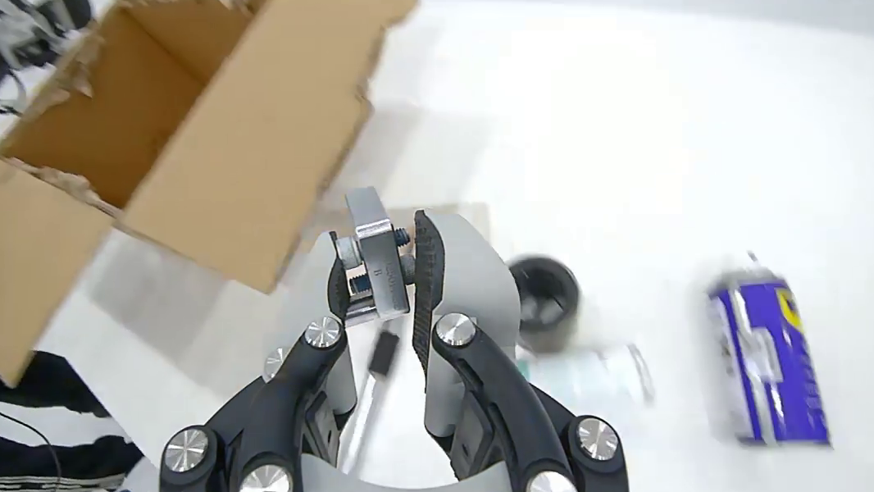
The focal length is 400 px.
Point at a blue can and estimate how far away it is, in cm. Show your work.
Pixel: (771, 376)
Endpoints: (750, 268), (784, 442)
Apparent size = √((784 - 750)² + (442 - 268)²) = 177 px
Real size ≈ 9.4 cm
Depth = focal length × real size / apparent size = 400 × 9.4 / 177 = 21.2 cm
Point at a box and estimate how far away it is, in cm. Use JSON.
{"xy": [196, 124], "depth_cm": 27.1}
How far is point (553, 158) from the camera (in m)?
0.346
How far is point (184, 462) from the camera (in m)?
0.066
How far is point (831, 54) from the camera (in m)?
0.296
